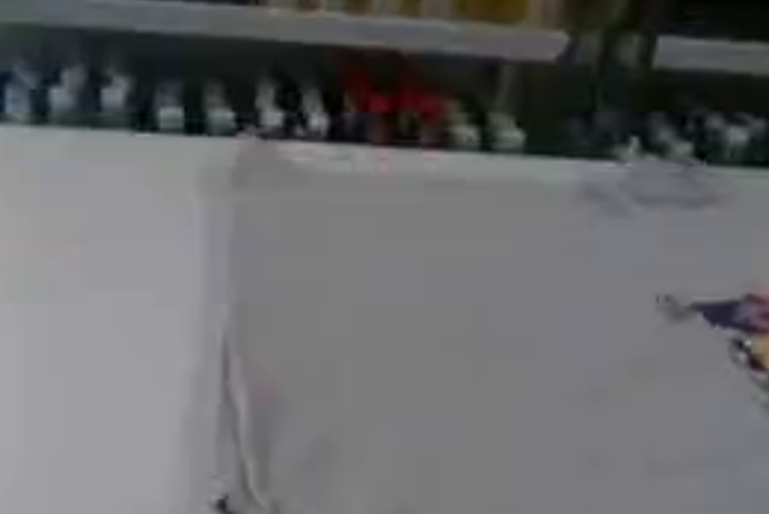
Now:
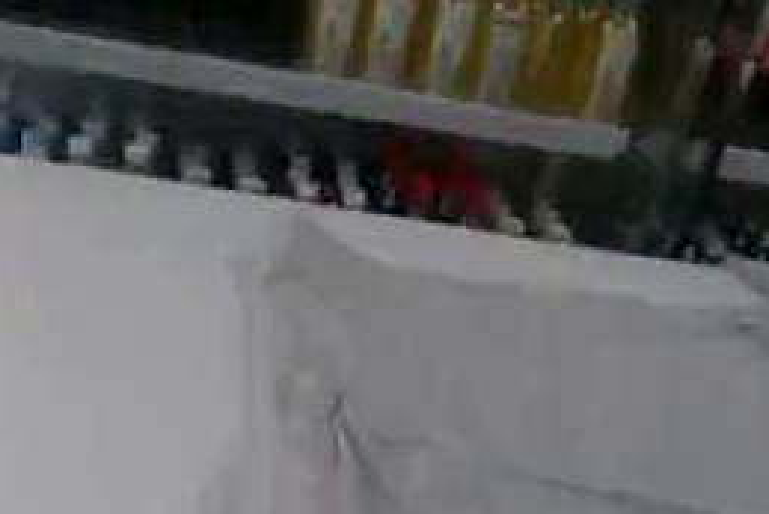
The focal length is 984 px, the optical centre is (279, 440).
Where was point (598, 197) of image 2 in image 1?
[548, 99]
